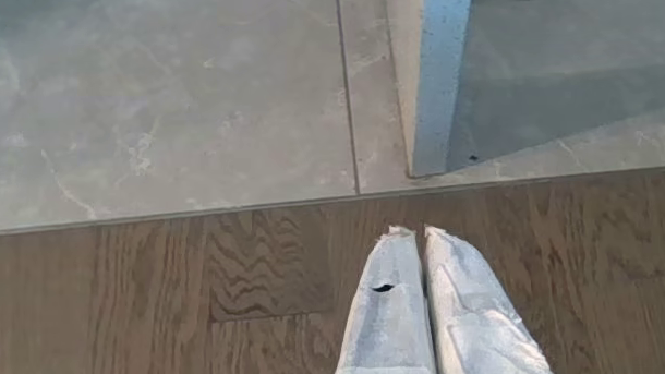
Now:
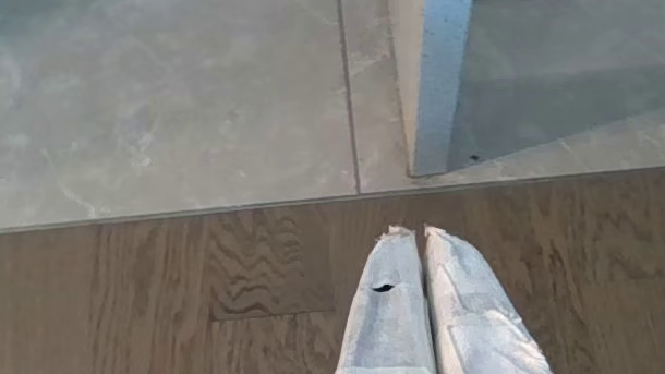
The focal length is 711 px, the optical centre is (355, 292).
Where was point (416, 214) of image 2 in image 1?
[416, 214]
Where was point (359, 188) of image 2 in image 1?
[358, 188]
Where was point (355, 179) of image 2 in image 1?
[354, 180]
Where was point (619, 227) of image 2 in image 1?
[618, 227]
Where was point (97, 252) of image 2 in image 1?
[96, 253]
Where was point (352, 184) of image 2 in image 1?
[351, 185]
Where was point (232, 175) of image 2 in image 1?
[231, 176]
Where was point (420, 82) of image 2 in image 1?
[418, 83]
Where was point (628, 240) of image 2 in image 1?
[627, 240]
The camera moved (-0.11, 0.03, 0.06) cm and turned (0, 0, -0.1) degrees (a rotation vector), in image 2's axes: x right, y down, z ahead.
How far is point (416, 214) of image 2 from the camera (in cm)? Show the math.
Match in image 1: (416, 214)
Lens distortion: small
With the camera's turn undone = (416, 214) rotated by (0, 0, 0.1) degrees = (416, 214)
Parallax in x = 416 − 416 = 0 px, too small to triangulate
Depth by eye ≈ 78.9 cm
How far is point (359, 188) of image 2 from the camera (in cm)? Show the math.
Match in image 1: (358, 188)
Lens distortion: small
With the camera's turn undone = (358, 188) rotated by (0, 0, 0.1) degrees = (358, 188)
Parallax in x = 358 − 359 = -1 px, too small to triangulate
Depth by eye ≈ 81.5 cm
